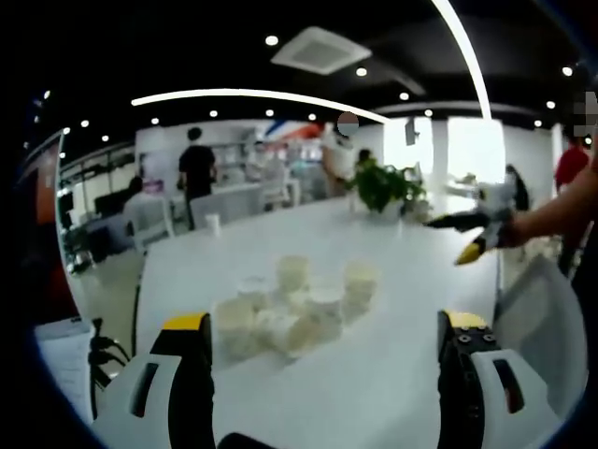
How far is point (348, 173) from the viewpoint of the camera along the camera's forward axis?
5.450 ft

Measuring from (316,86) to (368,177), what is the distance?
3874 mm

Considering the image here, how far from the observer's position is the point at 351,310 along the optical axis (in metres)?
0.376

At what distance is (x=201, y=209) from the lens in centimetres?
94.0

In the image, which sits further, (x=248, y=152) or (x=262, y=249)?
(x=248, y=152)

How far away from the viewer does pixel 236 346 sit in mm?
245

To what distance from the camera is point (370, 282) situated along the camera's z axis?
343mm

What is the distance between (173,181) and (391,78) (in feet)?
13.559

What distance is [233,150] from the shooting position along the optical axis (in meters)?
4.414

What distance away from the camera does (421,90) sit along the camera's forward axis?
120.09 inches

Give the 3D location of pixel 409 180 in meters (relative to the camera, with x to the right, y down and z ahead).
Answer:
(0.426, -0.232, 0.837)

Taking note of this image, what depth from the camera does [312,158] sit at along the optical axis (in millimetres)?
5414

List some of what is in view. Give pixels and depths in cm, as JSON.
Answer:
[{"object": "white table", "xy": [392, 373], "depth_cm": 22.4}, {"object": "lone cup", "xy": [214, 224], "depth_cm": 84.0}]

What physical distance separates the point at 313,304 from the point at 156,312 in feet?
1.286

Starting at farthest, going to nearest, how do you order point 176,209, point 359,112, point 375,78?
point 359,112 > point 375,78 > point 176,209

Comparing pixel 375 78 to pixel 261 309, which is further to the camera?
pixel 375 78

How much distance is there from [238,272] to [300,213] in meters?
0.679

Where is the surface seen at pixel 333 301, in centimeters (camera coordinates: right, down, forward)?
(2.3, 10.8, 28.8)
